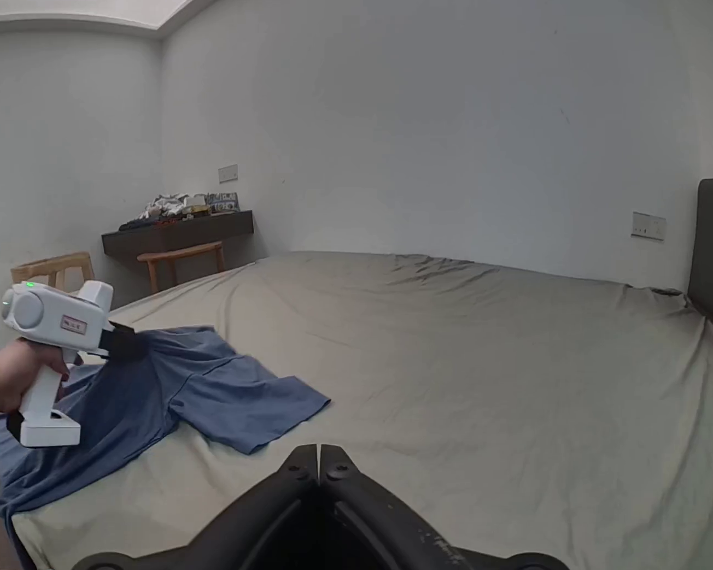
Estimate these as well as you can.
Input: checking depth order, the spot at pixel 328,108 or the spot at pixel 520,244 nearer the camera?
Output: spot at pixel 520,244
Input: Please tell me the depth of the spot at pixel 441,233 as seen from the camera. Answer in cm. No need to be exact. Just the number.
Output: 132
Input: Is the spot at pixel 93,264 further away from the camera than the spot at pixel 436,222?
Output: yes
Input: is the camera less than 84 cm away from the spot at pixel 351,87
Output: no
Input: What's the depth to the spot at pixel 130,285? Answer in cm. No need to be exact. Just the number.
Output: 188
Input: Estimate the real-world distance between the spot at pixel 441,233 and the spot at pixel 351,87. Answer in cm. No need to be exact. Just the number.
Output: 80
